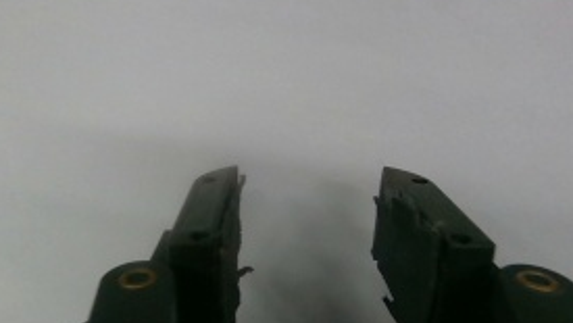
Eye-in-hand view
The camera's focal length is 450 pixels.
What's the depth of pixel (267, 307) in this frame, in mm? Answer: 117
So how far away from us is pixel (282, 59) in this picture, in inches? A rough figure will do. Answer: 6
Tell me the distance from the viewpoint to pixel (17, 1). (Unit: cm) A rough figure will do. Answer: 18
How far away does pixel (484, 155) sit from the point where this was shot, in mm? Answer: 142
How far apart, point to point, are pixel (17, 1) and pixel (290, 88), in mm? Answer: 116
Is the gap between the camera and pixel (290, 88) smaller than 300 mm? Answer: Yes
